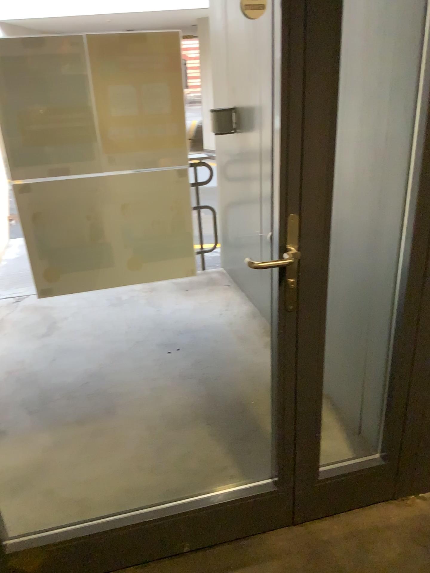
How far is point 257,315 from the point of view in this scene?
10.4 feet

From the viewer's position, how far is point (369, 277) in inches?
72.5

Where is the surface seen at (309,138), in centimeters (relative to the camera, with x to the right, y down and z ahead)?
(24, -35, 119)

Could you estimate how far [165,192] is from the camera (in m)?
1.23

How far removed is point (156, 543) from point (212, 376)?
3.59 ft

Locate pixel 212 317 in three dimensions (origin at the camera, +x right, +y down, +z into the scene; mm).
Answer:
(-9, 254, 3209)

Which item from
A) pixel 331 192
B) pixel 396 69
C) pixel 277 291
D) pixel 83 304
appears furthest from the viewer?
pixel 83 304

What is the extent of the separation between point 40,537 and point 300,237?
1237mm

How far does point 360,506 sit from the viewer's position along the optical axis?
1.77 meters

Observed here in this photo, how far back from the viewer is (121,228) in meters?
1.23

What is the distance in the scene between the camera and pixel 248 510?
1647 millimetres

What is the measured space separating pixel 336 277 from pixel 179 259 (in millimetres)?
950

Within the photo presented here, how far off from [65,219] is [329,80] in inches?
28.8

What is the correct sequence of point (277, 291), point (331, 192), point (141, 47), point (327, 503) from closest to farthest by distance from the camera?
point (141, 47)
point (277, 291)
point (327, 503)
point (331, 192)

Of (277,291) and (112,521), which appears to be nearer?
(277,291)

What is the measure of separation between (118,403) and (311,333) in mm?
1353

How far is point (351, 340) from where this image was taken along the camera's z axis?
2.03 meters

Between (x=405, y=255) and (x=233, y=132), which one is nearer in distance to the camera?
(x=405, y=255)

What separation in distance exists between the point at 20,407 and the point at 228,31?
94.1 inches

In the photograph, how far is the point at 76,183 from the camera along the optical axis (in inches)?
45.7

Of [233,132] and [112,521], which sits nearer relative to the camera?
[112,521]

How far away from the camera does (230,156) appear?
3.04m

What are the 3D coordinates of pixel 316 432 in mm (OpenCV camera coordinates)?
(341, 509, 1592)
